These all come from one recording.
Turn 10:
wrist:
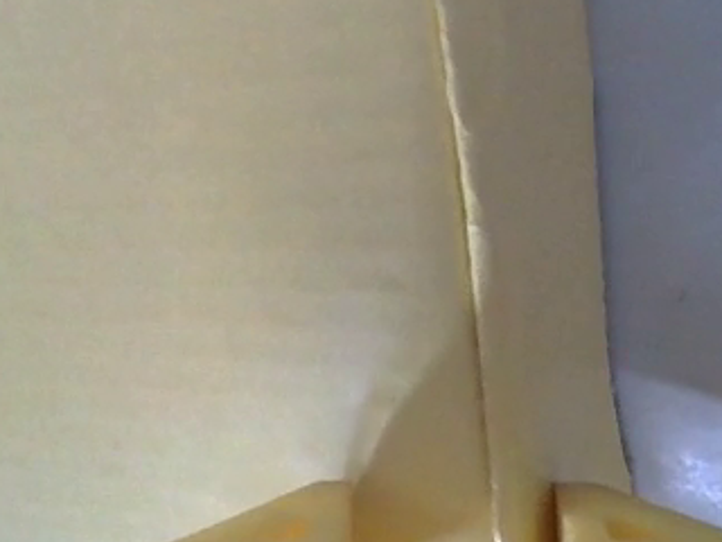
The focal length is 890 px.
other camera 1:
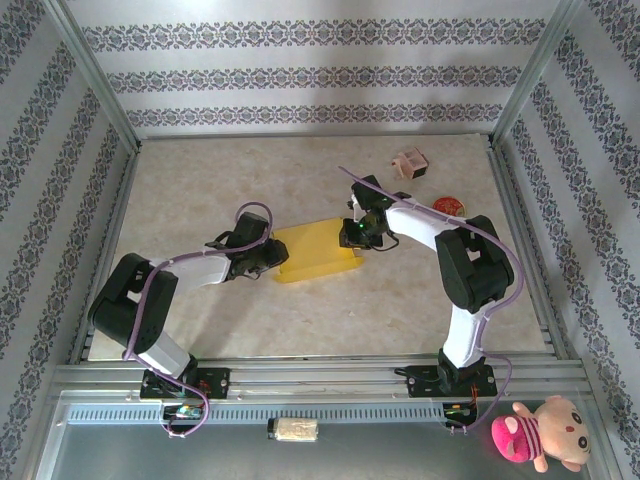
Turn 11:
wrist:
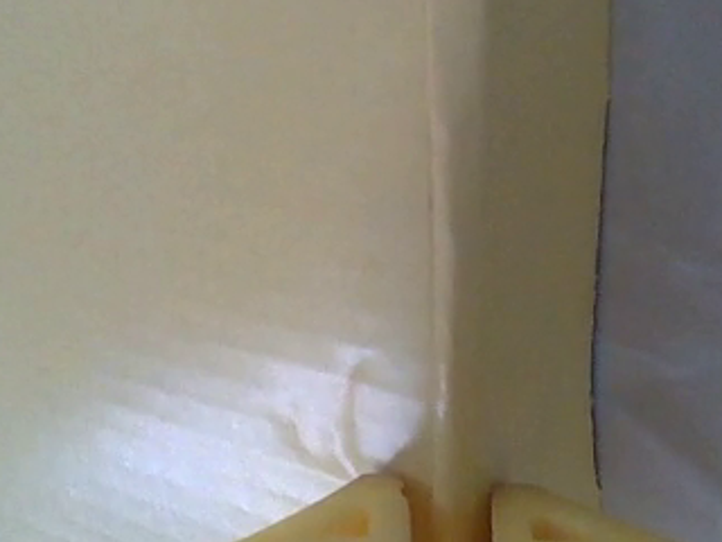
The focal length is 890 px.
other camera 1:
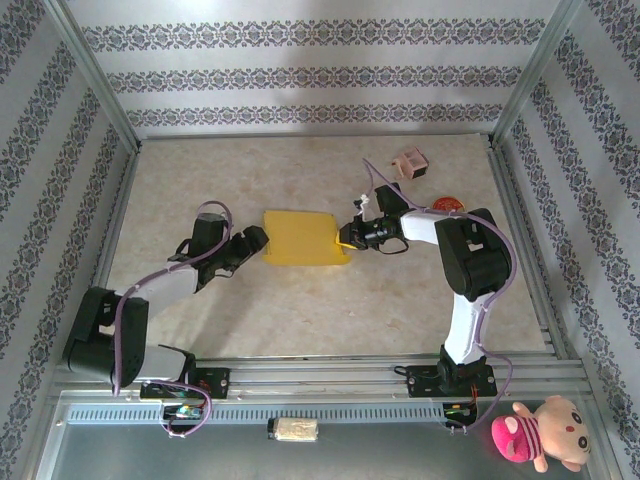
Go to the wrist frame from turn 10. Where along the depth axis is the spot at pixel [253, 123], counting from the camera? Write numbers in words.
four inches
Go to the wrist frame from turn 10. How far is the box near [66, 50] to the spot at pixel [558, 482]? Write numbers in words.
three inches
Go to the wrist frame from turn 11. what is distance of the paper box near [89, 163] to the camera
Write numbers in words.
five inches
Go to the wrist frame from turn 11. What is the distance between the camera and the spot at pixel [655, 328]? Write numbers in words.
four inches
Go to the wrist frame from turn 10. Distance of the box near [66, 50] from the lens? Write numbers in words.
four inches
